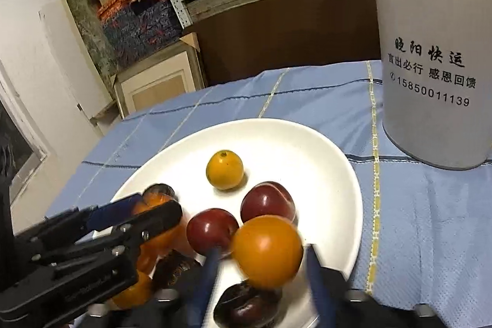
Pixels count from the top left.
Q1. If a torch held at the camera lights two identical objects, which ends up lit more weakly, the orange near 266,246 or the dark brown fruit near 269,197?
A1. the dark brown fruit

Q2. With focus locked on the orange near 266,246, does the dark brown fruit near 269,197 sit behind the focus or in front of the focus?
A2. behind the focus

